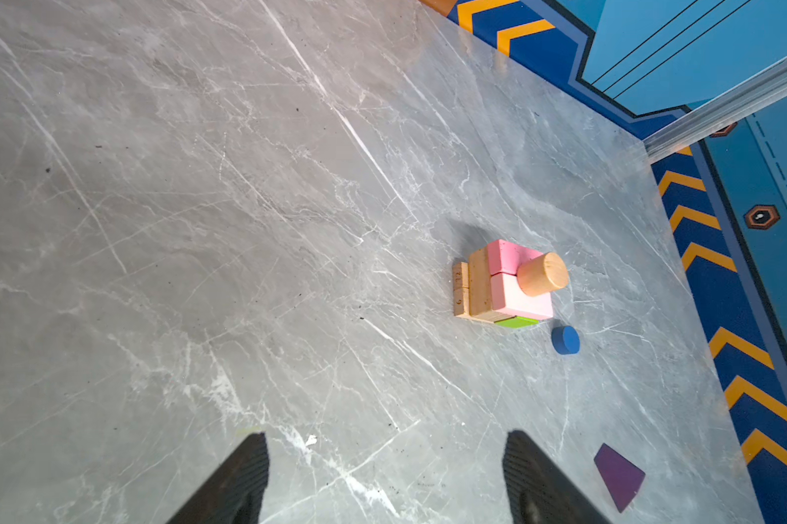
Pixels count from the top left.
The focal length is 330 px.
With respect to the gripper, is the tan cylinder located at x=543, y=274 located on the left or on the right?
right

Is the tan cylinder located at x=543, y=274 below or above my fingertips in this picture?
above

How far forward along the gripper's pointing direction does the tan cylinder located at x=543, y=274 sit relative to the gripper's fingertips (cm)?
17.6

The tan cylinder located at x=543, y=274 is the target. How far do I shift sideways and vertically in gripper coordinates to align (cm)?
13.0 right, then 4.3 down

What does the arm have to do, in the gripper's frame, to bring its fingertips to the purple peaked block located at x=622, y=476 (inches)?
9.8 right, then 10.1 down, then 6.0 forward

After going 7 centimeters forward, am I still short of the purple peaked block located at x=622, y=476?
yes

